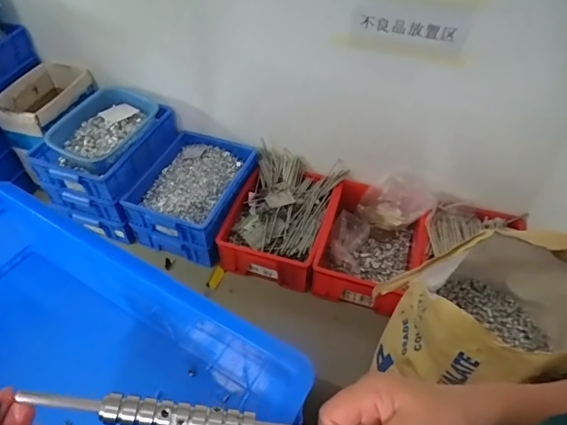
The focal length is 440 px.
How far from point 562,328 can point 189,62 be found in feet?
4.574

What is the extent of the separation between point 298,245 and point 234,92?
2.081 ft

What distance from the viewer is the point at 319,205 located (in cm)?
150.8

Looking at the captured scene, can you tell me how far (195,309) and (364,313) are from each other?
1067 millimetres

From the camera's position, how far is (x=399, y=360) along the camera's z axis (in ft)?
3.080

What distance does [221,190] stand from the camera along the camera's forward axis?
151.7 cm

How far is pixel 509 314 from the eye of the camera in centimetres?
97.6

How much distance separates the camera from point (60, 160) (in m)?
1.477

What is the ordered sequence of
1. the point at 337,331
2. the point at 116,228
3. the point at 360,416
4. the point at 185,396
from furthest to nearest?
the point at 116,228 → the point at 337,331 → the point at 185,396 → the point at 360,416

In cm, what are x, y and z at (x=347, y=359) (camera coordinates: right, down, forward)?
(19.8, 45.5, 134.9)

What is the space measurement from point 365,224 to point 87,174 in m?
0.939

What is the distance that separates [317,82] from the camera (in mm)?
1316

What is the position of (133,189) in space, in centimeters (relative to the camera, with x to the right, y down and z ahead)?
(-50.3, -7.8, 146.2)

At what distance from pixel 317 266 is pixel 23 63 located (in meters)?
1.270

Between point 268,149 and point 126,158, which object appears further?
point 268,149

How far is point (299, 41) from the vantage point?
1146 mm

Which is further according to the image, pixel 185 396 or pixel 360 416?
pixel 185 396

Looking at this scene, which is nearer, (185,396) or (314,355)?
(185,396)

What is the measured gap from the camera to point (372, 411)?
307 millimetres

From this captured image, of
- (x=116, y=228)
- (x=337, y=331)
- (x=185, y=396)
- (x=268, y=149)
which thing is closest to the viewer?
(x=185, y=396)

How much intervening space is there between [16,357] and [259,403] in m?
0.259

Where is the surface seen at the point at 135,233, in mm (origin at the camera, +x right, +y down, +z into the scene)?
(-505, 72, 1490)

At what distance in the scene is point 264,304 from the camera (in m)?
1.385
